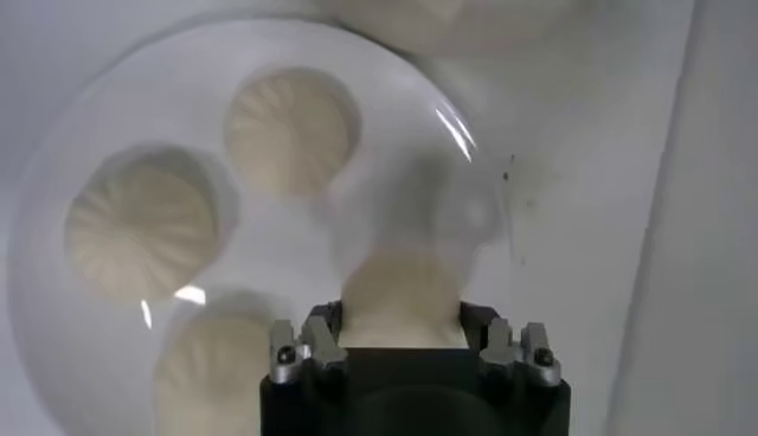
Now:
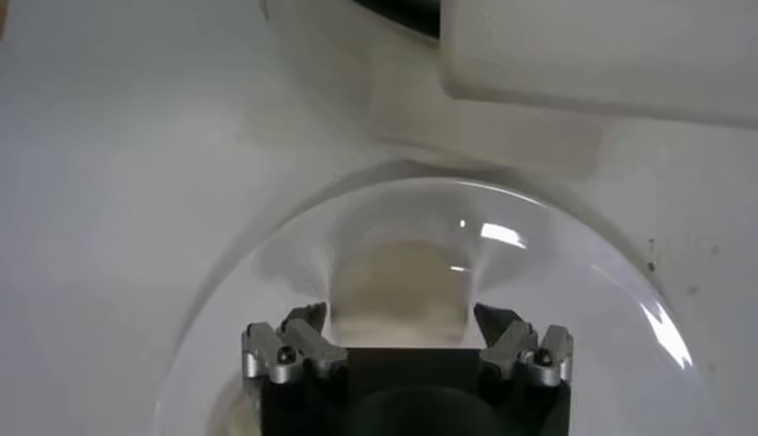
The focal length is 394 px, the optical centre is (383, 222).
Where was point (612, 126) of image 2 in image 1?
[515, 54]
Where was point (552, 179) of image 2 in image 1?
[452, 80]
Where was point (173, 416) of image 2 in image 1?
[48, 171]
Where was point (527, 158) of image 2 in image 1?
[437, 55]
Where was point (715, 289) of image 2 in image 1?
[546, 207]
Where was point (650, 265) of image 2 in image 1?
[505, 175]
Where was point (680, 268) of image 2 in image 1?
[526, 184]
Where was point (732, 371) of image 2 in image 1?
[535, 269]
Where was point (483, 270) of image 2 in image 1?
[370, 134]
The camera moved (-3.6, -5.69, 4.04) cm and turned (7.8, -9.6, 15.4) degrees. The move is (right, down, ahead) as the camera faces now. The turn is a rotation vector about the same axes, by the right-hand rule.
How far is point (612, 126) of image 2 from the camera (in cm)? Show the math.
In image 1: (515, 54)
Lens distortion: small
Corrected for the turn = (515, 54) rotated by (-7.8, 9.6, -15.4) degrees = (539, 68)
Parallax in x = 539 - 612 = -73 px
Pixels from centre = 539 - 383 = 156 px
Depth = (focal length * move right - pixels from centre * move ahead) / parallax = (394 * (-3.6) - 156 * 4.04) / (-73) = (-1418.4 - 630.24) / (-73) = -2048.64 / (-73) = 28.1 cm
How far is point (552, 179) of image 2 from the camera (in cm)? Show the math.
In image 1: (452, 80)
Lens distortion: small
Corrected for the turn = (452, 80) rotated by (-7.8, 9.6, -15.4) degrees = (484, 112)
Parallax in x = 484 - 552 = -68 px
Pixels from centre = 484 - 383 = 101 px
Depth = (focal length * move right - pixels from centre * move ahead) / parallax = (394 * (-3.6) - 101 * 4.04) / (-68) = (-1418.4 - 408.04) / (-68) = -1826.44 / (-68) = 26.9 cm
